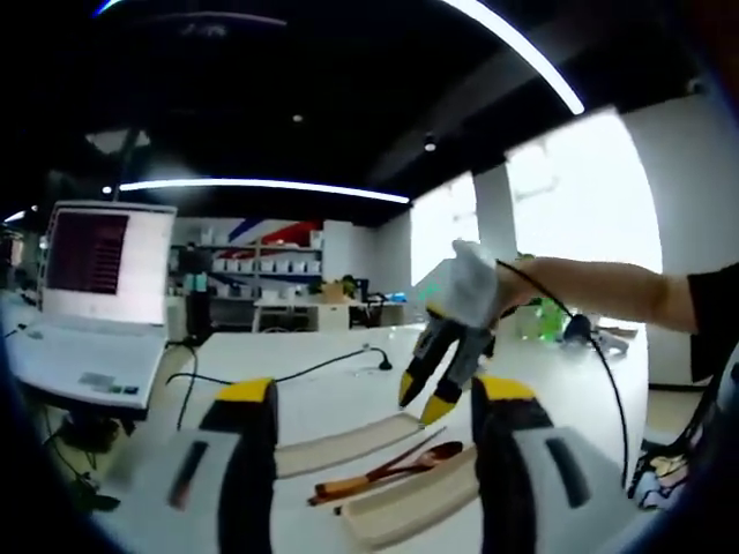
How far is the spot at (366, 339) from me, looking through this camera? 0.950 meters
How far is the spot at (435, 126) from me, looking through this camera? 2.404 meters
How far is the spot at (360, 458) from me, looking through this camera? 0.235 meters
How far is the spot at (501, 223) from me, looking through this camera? 2.737 meters
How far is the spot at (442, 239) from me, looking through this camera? 3.877 meters
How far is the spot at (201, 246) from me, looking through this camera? 4.113 meters
